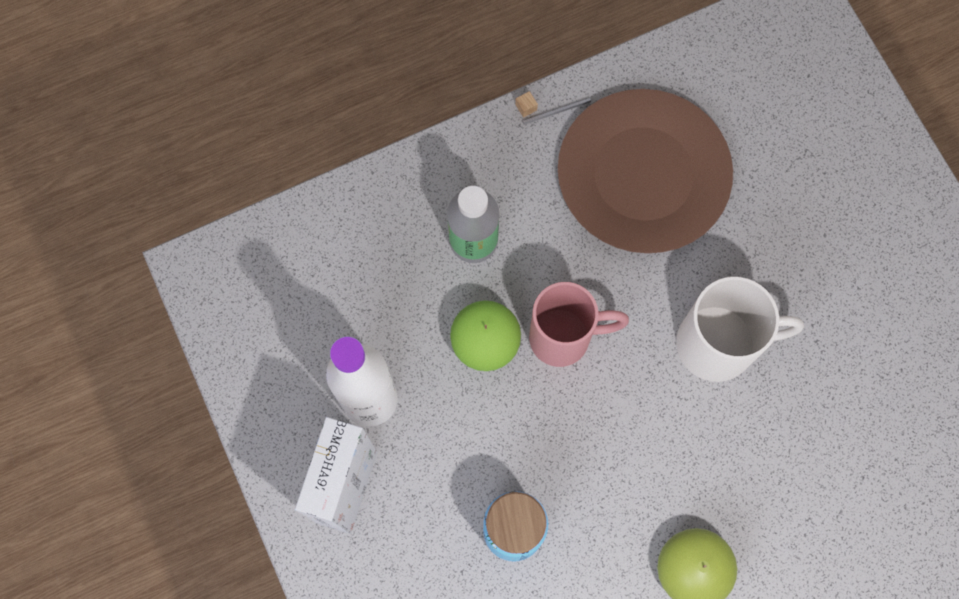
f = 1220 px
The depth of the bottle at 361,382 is 4 feet.
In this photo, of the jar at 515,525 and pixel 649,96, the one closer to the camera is the jar at 515,525.
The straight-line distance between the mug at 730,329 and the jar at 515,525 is 1 foot.
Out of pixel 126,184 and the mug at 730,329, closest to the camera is the mug at 730,329.
